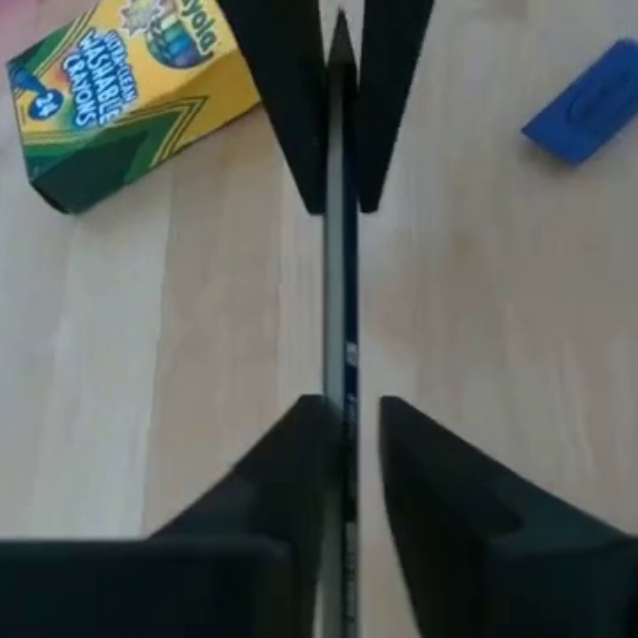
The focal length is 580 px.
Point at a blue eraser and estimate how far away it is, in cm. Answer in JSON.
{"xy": [635, 71], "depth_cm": 17.5}
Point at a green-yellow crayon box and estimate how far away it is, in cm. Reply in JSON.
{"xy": [130, 82], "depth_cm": 21.4}
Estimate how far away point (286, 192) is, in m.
0.207
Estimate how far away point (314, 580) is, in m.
0.080
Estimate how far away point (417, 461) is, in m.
0.080
